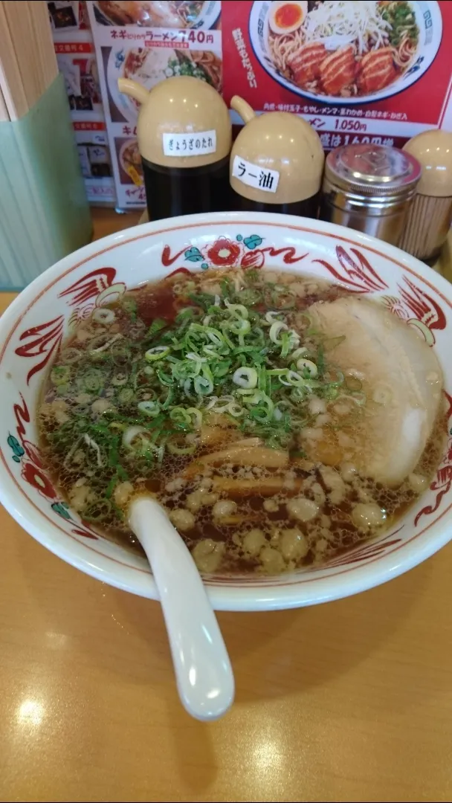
less depth (the stainless steel shaker vs the white plastic spoon): white plastic spoon
the stainless steel shaker_width (m): 0.06
the tan bottle cap at 180,119 real width (m): 0.06
width of the condiment bottle at 182,146 (m): 0.06
